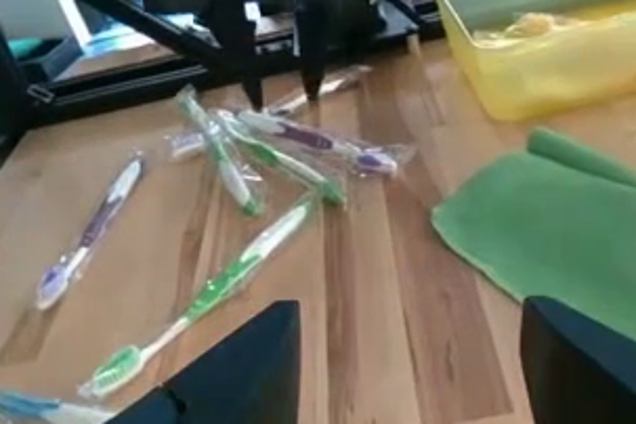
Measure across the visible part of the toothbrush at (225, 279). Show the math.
Real size ≈ 19.0 cm
Opposite edges: (86, 396), (314, 205)
Apparent size = √((314 - 86)² + (396 - 205)²) = 297 px
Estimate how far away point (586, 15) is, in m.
0.647
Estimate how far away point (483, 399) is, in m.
0.321
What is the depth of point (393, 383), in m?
0.340
